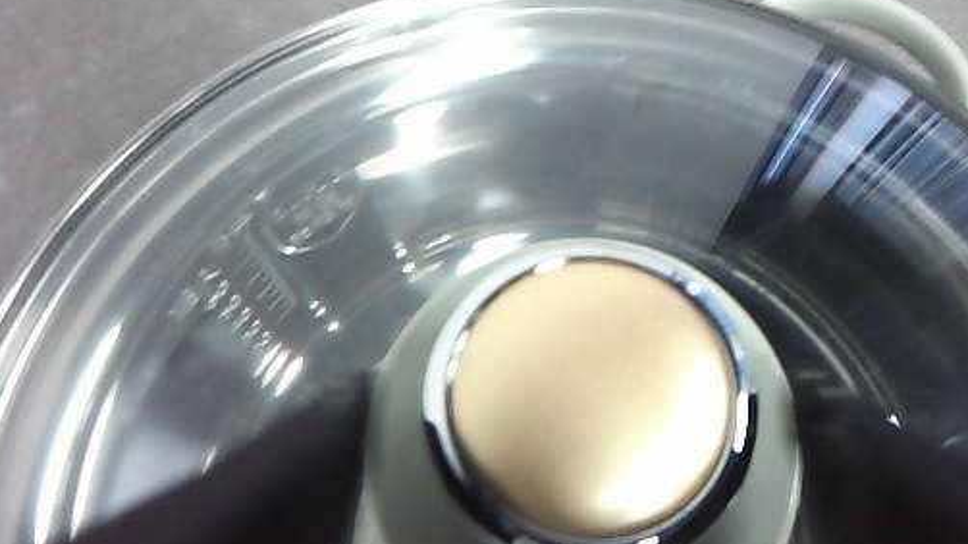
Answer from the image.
### How far away from the viewer does the lid at (535,141) sit?
A) 325mm
B) 218mm
B

### Which way should you move, and how far in each direction, so you point directly at the lid at (535,141)?
Left by 12mm; up by 13mm.

### How far are the fingers' ends from the knob at (594,421)?
12mm.

